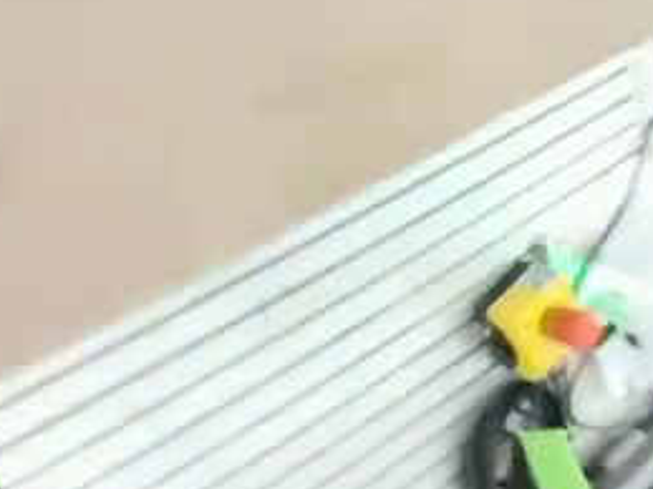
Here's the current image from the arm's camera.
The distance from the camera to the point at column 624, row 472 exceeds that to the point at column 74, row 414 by 34 centimetres.
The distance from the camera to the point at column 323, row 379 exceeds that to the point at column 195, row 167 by 27 centimetres.
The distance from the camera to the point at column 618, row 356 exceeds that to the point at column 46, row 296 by 46 centimetres.
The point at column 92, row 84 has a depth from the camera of 44 centimetres.
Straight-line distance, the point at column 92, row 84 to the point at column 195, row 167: 7 centimetres.
